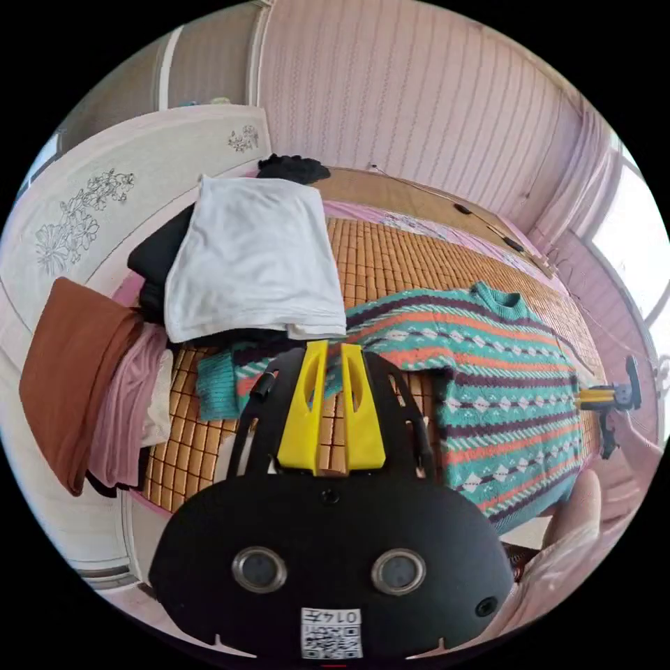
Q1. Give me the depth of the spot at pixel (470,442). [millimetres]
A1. about 234 millimeters

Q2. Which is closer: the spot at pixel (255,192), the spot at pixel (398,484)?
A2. the spot at pixel (398,484)

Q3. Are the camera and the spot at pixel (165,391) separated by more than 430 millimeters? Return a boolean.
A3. false

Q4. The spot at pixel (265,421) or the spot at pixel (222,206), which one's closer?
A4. the spot at pixel (265,421)

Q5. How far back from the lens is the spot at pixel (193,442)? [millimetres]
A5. about 217 millimeters

